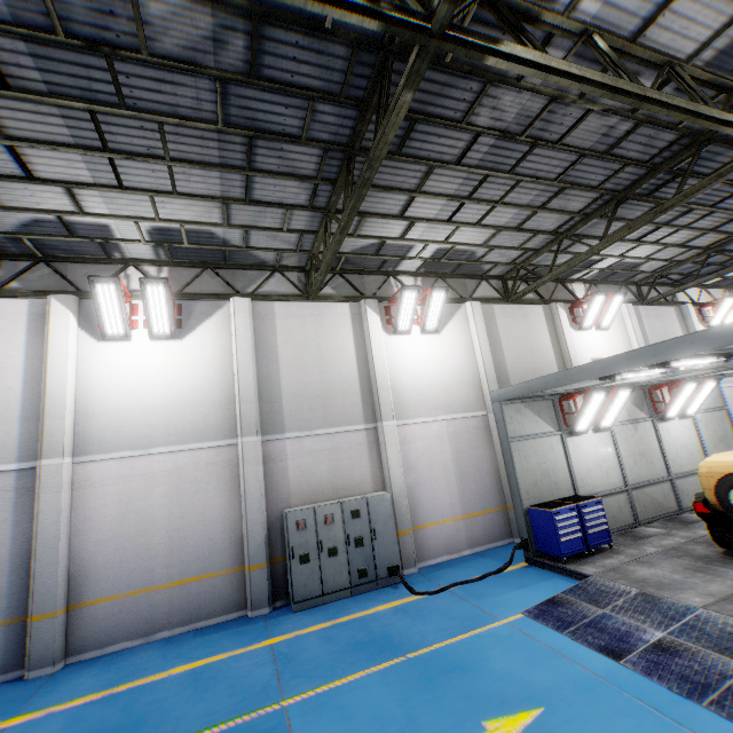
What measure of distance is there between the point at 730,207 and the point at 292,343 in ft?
46.5

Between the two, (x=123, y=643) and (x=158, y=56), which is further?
(x=123, y=643)

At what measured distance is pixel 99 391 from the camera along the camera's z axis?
8805mm

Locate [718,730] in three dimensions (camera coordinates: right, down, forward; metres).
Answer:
(3.79, 3.92, 3.95)

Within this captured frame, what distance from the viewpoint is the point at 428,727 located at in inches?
178

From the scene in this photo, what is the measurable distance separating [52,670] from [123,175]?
9764 millimetres

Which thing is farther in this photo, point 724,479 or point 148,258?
point 148,258

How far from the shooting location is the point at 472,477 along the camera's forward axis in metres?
11.5

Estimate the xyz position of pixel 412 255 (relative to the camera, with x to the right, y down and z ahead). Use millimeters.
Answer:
(1481, -3529, 11703)

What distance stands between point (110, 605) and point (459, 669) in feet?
24.0

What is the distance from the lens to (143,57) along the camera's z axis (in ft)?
16.7

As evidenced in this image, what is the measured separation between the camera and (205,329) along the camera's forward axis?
393 inches

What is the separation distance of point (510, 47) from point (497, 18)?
64 cm

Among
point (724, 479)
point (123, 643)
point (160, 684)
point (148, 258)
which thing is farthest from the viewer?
point (148, 258)

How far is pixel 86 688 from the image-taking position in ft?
21.2

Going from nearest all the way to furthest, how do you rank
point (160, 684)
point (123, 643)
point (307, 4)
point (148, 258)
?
point (307, 4) < point (160, 684) < point (123, 643) < point (148, 258)

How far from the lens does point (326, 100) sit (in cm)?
608

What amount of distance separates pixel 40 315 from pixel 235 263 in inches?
187

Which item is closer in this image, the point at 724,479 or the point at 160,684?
the point at 160,684

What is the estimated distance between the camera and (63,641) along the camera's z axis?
743cm

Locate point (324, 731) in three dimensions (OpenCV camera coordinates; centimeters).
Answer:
(-54, 468, 470)

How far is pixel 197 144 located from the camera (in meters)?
6.66

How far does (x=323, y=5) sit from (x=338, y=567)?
10.1 m
